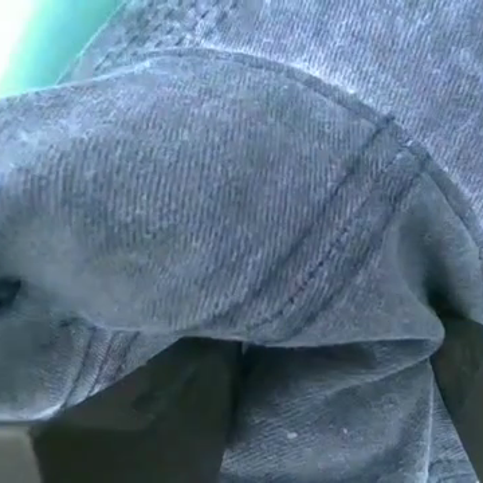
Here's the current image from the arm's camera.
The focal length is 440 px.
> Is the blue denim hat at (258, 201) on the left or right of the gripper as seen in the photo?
Left
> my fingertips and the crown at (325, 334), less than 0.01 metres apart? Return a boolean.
False
